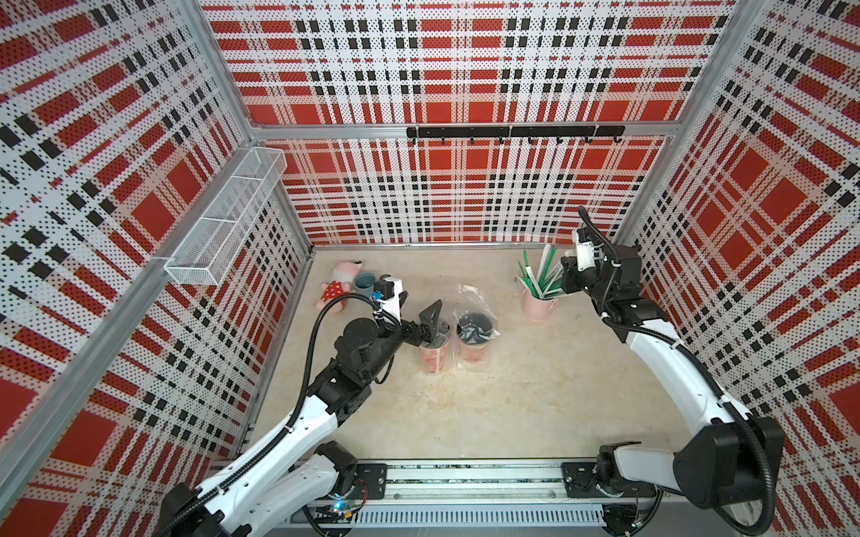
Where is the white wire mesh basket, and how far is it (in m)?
(225, 216), 0.775 m
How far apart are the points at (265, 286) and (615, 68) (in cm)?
113.5
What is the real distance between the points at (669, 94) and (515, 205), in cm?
50.9
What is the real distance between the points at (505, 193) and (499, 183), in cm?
4.9
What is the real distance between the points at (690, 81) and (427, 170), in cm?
73.1
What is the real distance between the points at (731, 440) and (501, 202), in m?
0.905
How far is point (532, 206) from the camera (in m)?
1.173
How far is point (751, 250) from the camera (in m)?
0.725
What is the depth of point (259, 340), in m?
0.975
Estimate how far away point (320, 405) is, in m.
0.518
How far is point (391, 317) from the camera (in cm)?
59.8
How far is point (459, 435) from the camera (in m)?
0.815
